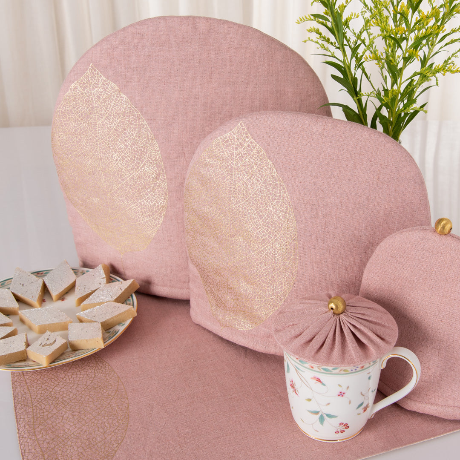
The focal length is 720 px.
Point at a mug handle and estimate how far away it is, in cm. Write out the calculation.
Position in the image: (403, 389)
Edge pixels: (371, 418), (410, 351)
Size in the image = sqrt((410 - 371)**2 + (418 - 351)**2) = 78 px
True size ~ 6.4 cm
Depth = focal length * true size / size in the image = 720 * 6.4 / 78 = 59.1 cm
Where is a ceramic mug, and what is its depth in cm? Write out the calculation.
Position in the image: (339, 395)
Edge pixels: (291, 407), (419, 374)
Size in the image = sqrt((419 - 291)**2 + (407 - 374)**2) = 132 px
True size ~ 11.1 cm
Depth = focal length * true size / size in the image = 720 * 11.1 / 132 = 60.5 cm
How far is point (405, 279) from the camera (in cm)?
61.5
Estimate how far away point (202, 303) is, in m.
0.769
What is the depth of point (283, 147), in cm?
66.5
